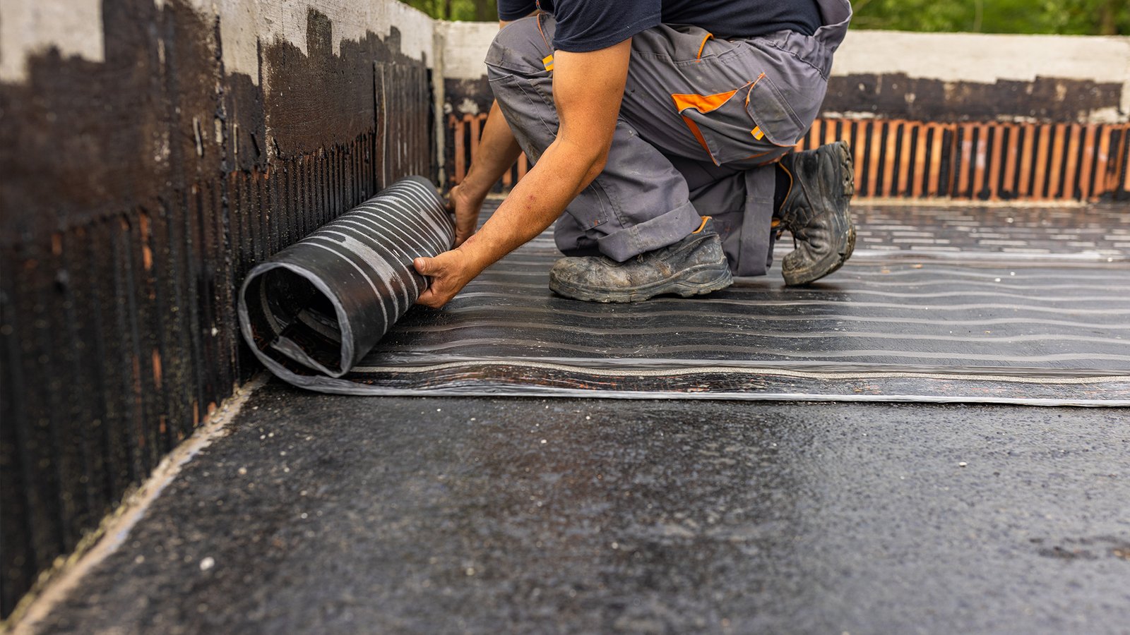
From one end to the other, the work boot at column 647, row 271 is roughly 0.30 m.
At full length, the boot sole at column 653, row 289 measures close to 0.30 m.
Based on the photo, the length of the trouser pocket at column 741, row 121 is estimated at 0.20 m.
